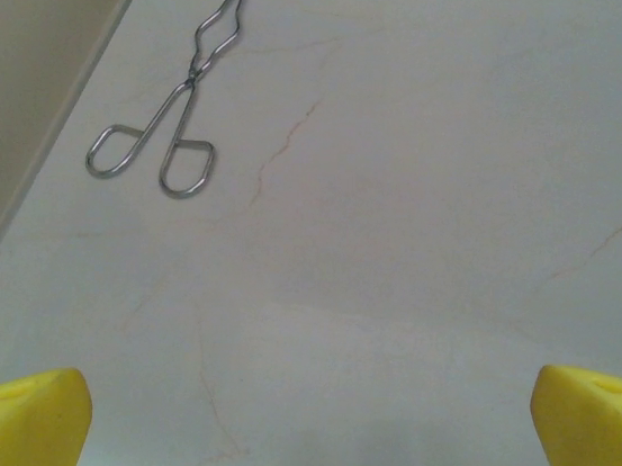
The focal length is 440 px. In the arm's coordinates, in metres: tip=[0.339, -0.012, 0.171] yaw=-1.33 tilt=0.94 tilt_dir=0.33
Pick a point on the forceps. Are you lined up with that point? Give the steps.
Forceps: pixel (192, 75)
Where the gripper would land, going straight down: (347, 432)
Gap right in the picture ≈ -0.110 m
Gap up in the picture ≈ 0.261 m
Picture right, in the arm's axes = (cos(yaw), sin(yaw)) = (cos(-1.33), sin(-1.33)) = (0.238, -0.971)
Picture up, in the arm's axes = (-sin(yaw), cos(yaw)) = (0.971, 0.238)
Move = gap right × picture right + gap up × picture up = -0.110 × (0.238, -0.971) + 0.261 × (0.971, 0.238) = (0.227, 0.169) m
New position = tip + move = (0.339, -0.012) + (0.227, 0.169) = (0.566, 0.157) m
Length of the move = √(0.227² + 0.169²) = 0.283 m
Lined up (within 0.02 m)? 0.283 ≥ 0.02, so no
